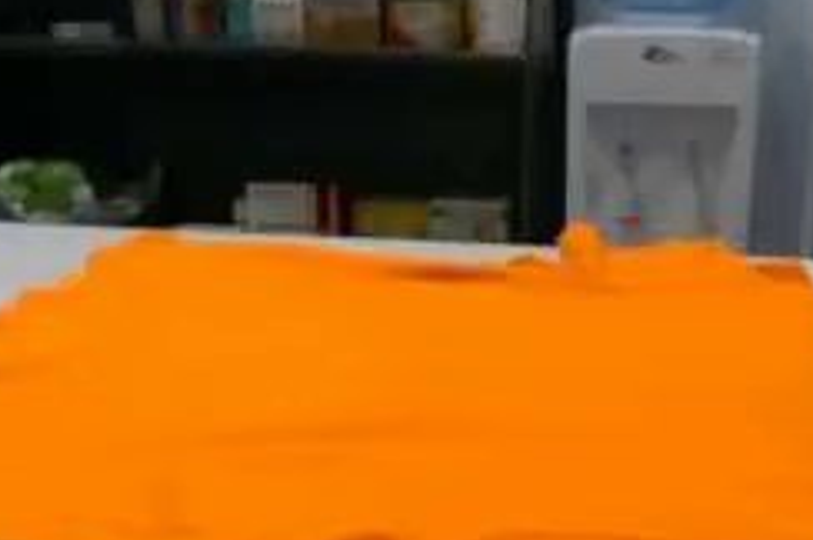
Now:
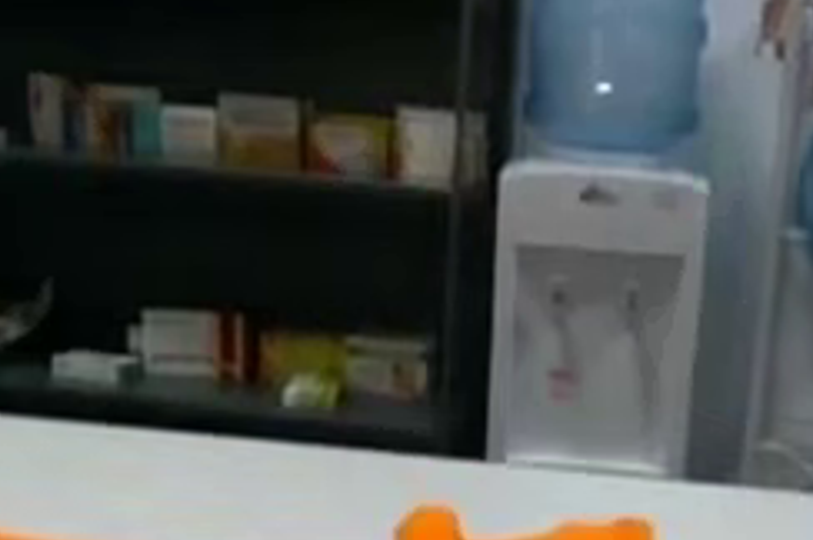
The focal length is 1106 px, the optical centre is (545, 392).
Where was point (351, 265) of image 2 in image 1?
[433, 133]
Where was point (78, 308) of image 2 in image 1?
[187, 185]
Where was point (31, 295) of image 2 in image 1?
[143, 175]
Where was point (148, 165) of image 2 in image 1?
[243, 48]
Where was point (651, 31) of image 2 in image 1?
out of view
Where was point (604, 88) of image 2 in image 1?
out of view
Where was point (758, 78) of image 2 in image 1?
out of view
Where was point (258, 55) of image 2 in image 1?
out of view
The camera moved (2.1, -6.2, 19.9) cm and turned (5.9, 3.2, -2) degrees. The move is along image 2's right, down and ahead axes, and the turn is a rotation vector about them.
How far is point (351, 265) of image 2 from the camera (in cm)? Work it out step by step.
Match in image 1: (433, 133)
Lens distortion: small
With the camera's turn undone = (433, 133) rotated by (-5.9, -3.2, 2) degrees = (380, 245)
Disparity in x = 380 - 351 = 29 px
Pixels from centre = 380 - 545 = -165 px
Depth = (focal length * move right - pixels from centre * move ahead) / disparity = (1106 * 2.1 - (-165) * 19.9) / 29 = (2322.6 - (-3283.5)) / 29 = 5606.1 / 29 = 193.3 cm
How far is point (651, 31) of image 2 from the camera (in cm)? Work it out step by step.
Match in image 1: out of view, so can't triangulate
Estimated depth ≈ 151.8 cm
